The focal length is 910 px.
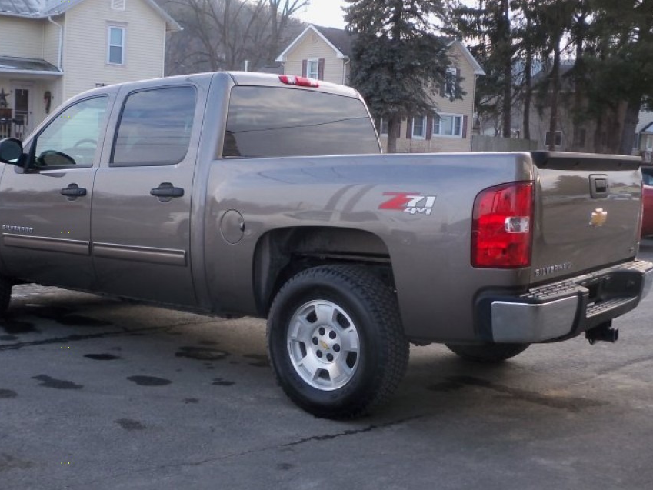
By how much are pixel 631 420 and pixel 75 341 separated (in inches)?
161

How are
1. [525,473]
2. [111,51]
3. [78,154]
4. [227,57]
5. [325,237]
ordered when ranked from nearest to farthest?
[525,473], [325,237], [78,154], [111,51], [227,57]

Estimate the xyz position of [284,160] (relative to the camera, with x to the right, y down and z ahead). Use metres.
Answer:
(-0.26, -0.51, 5.52)

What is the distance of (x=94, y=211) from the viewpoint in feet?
21.2

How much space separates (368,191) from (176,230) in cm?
152

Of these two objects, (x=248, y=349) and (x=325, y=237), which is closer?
(x=325, y=237)

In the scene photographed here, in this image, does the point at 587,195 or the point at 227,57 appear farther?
the point at 227,57

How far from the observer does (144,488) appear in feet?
13.5

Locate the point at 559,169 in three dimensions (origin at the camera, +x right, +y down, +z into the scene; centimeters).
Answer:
(125, -40, 494)

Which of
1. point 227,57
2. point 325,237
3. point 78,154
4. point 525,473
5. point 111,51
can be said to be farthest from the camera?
point 227,57

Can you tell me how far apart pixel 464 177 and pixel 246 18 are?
49170mm

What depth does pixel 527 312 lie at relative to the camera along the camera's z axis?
4.56m

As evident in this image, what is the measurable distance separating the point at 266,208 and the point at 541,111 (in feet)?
162

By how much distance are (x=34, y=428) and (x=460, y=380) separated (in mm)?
2887

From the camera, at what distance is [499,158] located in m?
4.62

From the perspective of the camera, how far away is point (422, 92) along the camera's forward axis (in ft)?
131

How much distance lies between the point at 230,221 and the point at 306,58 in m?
42.9

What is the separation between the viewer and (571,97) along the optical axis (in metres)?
50.4

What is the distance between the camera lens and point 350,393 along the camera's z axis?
5077mm

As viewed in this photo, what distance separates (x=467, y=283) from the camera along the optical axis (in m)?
4.70

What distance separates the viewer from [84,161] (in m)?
6.75

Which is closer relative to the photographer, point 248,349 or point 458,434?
point 458,434

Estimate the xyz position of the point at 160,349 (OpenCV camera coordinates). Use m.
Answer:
(-1.26, 0.79, 6.90)
